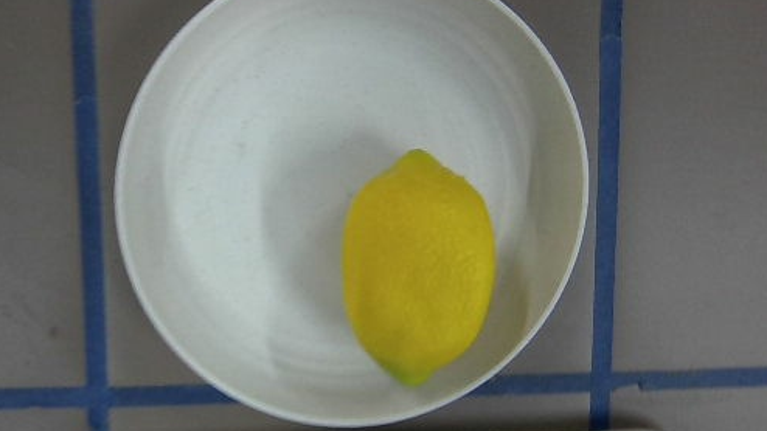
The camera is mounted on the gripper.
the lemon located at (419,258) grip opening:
0.068 metres
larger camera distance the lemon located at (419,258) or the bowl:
the bowl
